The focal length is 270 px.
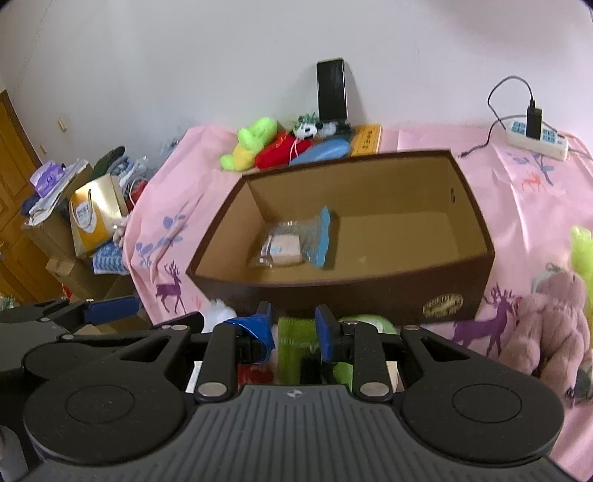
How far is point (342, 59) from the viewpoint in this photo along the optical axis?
0.554 metres

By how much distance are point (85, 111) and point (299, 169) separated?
130.1 cm

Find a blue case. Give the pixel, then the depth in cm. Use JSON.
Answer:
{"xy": [321, 150], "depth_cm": 56.8}

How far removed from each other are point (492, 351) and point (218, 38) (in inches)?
35.29

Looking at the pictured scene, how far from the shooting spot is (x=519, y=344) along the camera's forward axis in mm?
161

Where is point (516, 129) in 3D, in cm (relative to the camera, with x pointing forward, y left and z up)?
(44.9, -51.4, 26.0)

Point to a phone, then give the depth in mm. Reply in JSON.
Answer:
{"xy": [331, 89], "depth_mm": 592}

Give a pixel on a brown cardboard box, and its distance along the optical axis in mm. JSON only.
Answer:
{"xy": [334, 297], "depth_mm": 244}

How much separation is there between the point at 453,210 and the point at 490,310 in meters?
0.154

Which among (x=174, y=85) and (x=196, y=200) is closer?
(x=196, y=200)

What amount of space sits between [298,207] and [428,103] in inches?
17.67

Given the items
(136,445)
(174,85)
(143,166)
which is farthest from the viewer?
(143,166)

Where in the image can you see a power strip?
(537, 139)

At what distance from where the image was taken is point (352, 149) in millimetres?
599

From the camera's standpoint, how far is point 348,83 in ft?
1.999

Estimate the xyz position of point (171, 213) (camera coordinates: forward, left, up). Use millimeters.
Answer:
(667, 323, 73)

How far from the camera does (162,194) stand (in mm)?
692

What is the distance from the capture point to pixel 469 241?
0.273 m

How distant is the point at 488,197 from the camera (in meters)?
0.379

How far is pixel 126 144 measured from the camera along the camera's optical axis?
1.018m

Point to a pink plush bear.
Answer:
(549,319)

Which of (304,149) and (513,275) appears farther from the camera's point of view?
(304,149)
